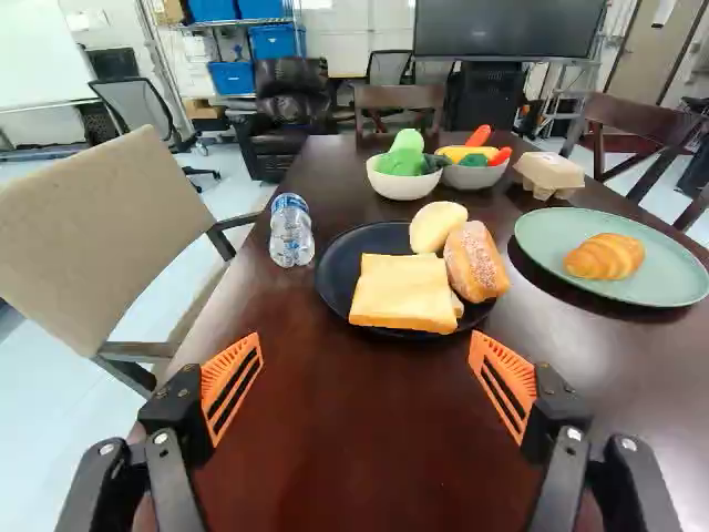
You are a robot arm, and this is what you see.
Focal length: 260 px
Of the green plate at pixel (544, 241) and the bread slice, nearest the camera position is the bread slice.
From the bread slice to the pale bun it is 138 mm.
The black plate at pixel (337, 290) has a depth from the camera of 345 mm.
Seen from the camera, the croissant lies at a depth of 352 mm.
